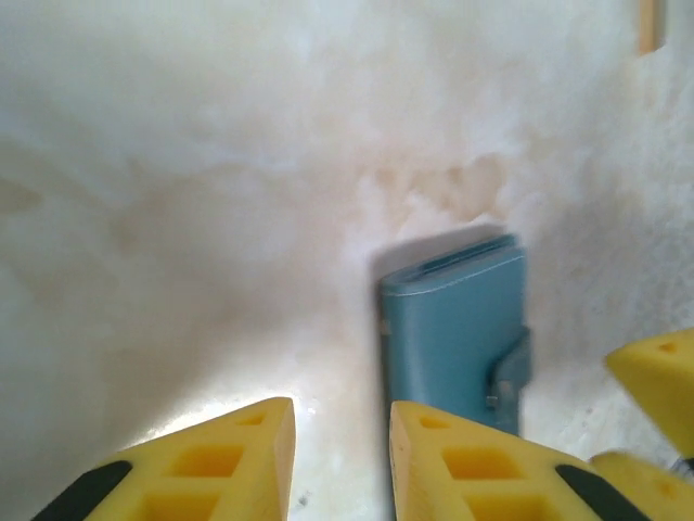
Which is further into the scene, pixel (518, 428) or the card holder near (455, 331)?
Probably pixel (518, 428).
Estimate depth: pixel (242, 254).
It's about 10.5 centimetres away.
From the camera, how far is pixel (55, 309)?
The depth is 8.1 centimetres.
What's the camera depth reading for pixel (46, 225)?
Looks like 7.8 centimetres.
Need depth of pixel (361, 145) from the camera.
Roughly 12.5 centimetres from the viewpoint.
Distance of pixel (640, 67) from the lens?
Around 26.7 centimetres.
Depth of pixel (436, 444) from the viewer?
Close to 7.0 centimetres.
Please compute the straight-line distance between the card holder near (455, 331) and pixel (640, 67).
Somewhere around 24.7 centimetres.
